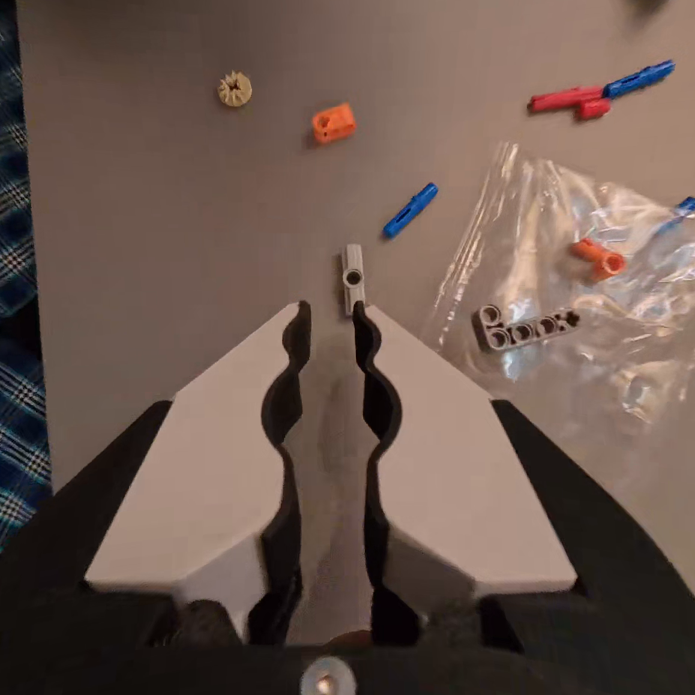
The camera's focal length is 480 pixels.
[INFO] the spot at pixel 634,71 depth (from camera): 7 in
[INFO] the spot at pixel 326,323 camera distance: 7 in
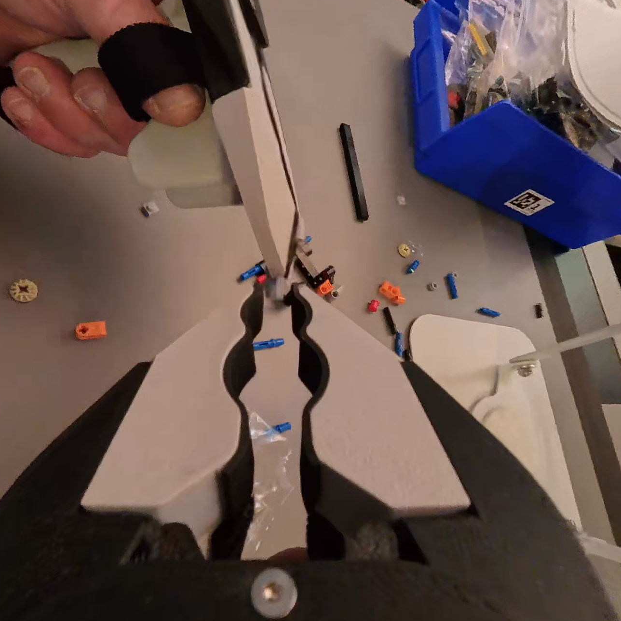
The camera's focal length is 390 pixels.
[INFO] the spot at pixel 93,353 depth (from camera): 8 in
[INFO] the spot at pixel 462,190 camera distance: 17 in
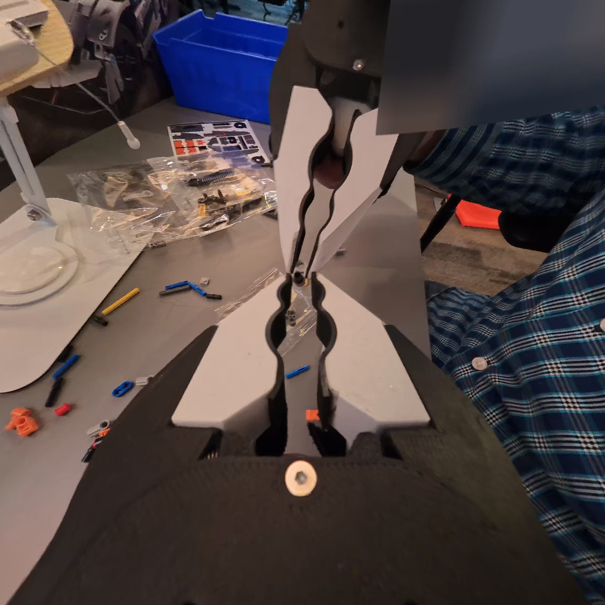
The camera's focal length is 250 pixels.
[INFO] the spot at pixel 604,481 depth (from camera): 5 in
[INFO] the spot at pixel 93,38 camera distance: 15 in
